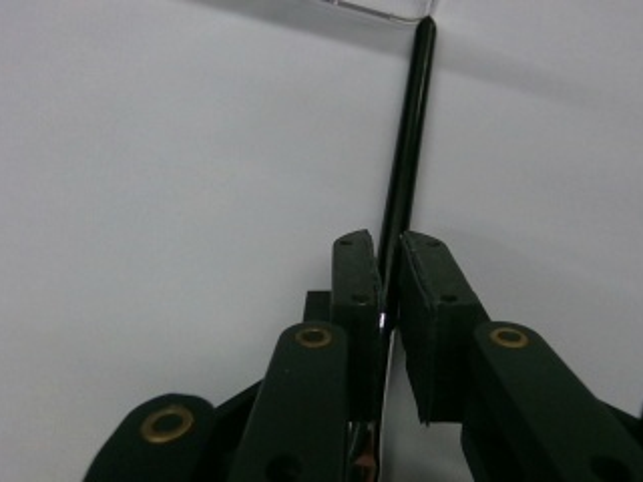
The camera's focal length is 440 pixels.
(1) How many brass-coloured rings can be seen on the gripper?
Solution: Three
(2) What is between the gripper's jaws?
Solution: A thin, dark rod-like object
(3) Tell me the distance from the viewpoint to pixel x=5, y=314. Answer in millimetres. Roughly is fine.
Solution: ~117 millimetres
(4) What distance separates the spot near x=406, y=151 from the camera, in millimetres? Roughly is fine.
Solution: ~128 millimetres
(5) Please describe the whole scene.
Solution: A black two-jawed gripper reaches in from the bottom over a plain, pale surface. A slim dark rod with a shiny lower part runs between its jaws toward the top of the view. Part of a clear, transparent object shows at the top edge.
(6) Give me the depth of pixel x=224, y=167. Answer in millimetres. Roughly is fine.
Solution: ~130 millimetres
(7) Camera-to-pixel x=479, y=49 range, in millimetres? Roughly is fine.
Solution: ~143 millimetres
